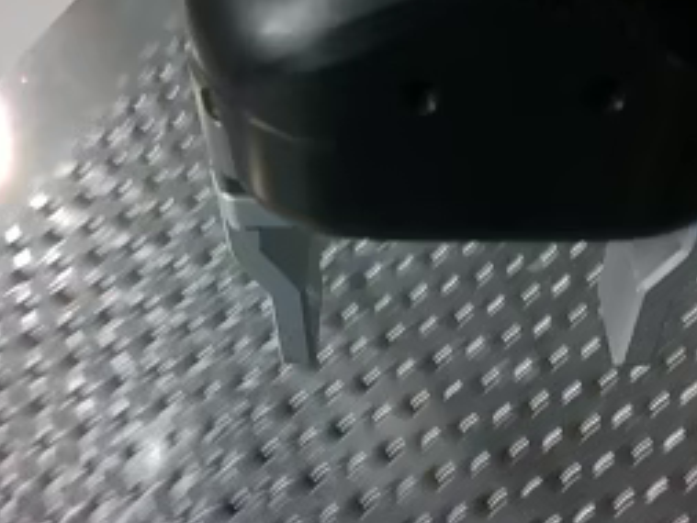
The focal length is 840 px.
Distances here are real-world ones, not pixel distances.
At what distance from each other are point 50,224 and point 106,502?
0.119 meters

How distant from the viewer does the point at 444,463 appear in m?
0.295

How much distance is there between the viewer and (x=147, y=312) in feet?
1.073

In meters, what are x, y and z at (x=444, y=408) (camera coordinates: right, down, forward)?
(0.035, 0.054, 0.305)

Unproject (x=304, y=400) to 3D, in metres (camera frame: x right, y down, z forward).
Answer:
(-0.016, 0.051, 0.308)

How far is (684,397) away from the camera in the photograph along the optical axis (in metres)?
0.305

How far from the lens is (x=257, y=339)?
320mm

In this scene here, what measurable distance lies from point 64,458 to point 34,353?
4.4 centimetres

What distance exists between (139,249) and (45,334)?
4.8 centimetres

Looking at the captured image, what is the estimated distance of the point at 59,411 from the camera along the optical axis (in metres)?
0.308

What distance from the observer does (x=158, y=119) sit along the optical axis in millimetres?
375

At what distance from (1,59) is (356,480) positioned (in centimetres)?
26.4

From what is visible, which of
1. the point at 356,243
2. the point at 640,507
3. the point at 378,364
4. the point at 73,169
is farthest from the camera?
the point at 73,169

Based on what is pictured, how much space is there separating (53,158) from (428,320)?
0.174 meters

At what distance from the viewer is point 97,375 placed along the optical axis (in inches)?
12.37

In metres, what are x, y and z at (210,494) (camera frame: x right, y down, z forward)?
(-0.048, 0.081, 0.292)

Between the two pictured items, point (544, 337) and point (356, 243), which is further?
point (356, 243)

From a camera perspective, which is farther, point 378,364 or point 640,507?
point 378,364

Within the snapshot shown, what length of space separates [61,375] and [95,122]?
11.9 centimetres

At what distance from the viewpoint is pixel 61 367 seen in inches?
12.45

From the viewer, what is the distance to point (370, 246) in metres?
0.339

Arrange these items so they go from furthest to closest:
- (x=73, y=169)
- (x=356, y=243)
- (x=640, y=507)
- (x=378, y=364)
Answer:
(x=73, y=169) > (x=356, y=243) > (x=378, y=364) > (x=640, y=507)

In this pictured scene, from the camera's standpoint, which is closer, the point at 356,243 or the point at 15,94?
the point at 356,243
